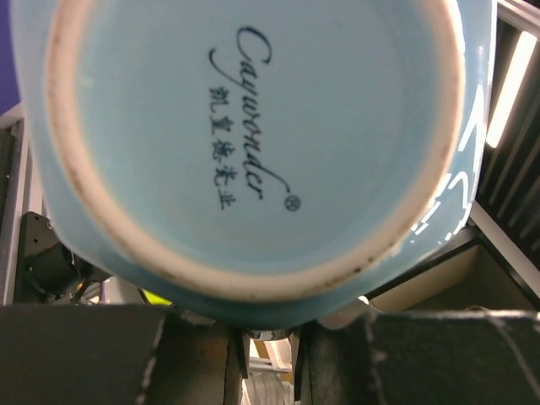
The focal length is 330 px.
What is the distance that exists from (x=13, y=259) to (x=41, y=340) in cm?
50.2

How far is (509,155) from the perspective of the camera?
9.679 ft

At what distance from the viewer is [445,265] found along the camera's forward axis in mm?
3763

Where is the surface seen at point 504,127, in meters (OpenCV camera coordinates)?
(1.951, -0.645, 2.782)

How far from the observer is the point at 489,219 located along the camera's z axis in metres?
3.834

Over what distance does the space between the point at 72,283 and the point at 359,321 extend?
48.9 centimetres

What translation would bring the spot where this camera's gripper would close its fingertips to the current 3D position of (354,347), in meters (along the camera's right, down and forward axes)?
(0.009, -0.005, -0.117)

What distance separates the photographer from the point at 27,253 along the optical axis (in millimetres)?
436

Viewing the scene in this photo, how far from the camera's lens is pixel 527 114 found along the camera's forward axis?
249.2 cm

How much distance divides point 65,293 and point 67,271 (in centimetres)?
4.7

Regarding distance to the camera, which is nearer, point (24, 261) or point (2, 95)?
point (24, 261)

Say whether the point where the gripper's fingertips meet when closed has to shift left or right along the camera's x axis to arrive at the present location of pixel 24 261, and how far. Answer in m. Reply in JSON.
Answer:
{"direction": "left", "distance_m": 0.324}

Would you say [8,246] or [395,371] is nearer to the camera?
[395,371]

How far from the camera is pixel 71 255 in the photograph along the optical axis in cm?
42.3

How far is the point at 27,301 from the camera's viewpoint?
0.403 meters

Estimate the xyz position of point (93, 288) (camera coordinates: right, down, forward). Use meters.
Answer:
(-0.281, 0.131, 0.506)

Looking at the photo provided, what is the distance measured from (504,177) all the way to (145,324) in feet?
12.837

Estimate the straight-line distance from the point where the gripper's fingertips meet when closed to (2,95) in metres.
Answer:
0.555

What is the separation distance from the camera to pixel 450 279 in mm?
3796

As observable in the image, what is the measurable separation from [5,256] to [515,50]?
2.923 metres

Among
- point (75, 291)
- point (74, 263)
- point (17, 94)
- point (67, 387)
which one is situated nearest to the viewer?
point (67, 387)

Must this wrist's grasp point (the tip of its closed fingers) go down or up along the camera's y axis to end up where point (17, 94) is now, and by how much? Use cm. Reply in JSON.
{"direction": "up", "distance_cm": 18.5}

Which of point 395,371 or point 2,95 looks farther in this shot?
point 2,95

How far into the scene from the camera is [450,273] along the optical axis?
3.786m

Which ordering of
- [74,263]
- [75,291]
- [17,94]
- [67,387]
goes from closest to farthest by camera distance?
[67,387] < [74,263] < [75,291] < [17,94]

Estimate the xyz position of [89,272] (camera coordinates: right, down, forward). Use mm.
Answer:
(-229, 85, 404)

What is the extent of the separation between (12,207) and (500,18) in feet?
3.130
